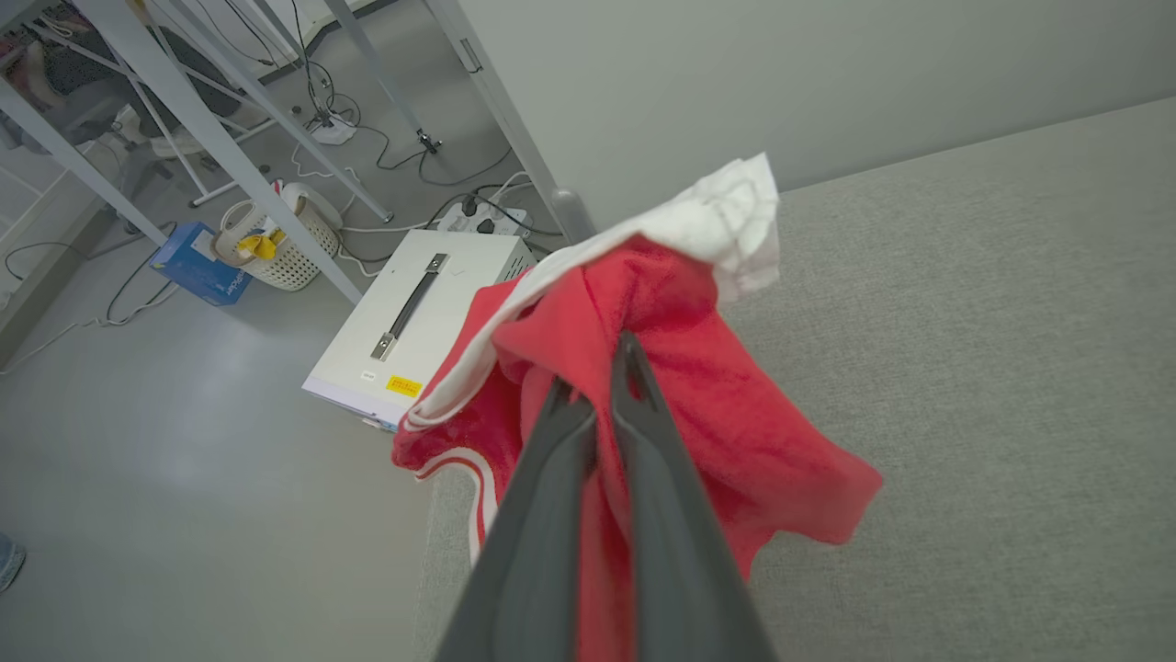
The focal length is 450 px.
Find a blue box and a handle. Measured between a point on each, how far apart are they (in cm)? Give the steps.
Blue box: at (198, 267), depth ≈ 100.6 cm
Handle: at (415, 302), depth ≈ 64.3 cm
Gap across the image ≈ 65.8 cm
Depth gap = 100.6 - 64.3 = 36.3 cm
Straight-line distance = √(gap across the image² + depth gap²) = √(65.8² + 36.3²) = 75.1 cm
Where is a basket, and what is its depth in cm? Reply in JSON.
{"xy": [275, 248], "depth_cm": 91.8}
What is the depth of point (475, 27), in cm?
40.6
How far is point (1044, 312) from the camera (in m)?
0.205
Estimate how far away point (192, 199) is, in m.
1.487
